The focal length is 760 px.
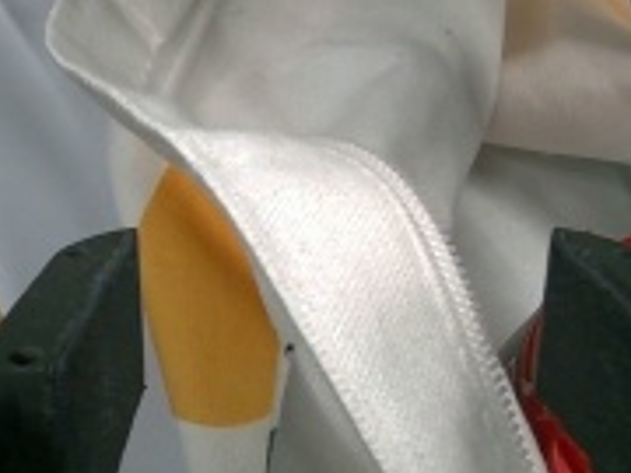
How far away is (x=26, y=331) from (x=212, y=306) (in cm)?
12.5

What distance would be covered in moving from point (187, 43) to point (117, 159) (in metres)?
0.05

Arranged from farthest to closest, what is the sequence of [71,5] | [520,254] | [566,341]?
[520,254] > [71,5] > [566,341]

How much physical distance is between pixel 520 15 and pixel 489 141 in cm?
3.7

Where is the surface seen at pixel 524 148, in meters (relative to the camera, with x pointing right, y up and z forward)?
(0.066, 0.028, 0.247)

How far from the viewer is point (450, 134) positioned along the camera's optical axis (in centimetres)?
18.9

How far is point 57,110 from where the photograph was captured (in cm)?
23.7

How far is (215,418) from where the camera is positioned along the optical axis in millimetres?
187

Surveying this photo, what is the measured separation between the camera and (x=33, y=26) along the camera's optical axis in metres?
0.25

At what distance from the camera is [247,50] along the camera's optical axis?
20.3cm

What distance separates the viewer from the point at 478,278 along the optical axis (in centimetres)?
22.5

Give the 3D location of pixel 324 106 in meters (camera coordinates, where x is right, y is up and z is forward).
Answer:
(0.002, 0.031, 0.185)

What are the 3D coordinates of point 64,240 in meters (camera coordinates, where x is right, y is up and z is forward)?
(-0.072, -0.001, 0.216)

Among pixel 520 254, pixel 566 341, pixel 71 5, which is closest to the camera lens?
pixel 566 341

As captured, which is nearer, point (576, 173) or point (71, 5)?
point (71, 5)

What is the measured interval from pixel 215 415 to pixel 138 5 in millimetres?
107

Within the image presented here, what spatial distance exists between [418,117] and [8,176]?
12.4 centimetres

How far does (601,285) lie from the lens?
3.49 inches

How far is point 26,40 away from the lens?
0.25m

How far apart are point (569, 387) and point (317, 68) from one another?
11.8cm

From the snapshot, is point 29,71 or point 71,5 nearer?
point 71,5

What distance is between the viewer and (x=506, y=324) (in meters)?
0.22
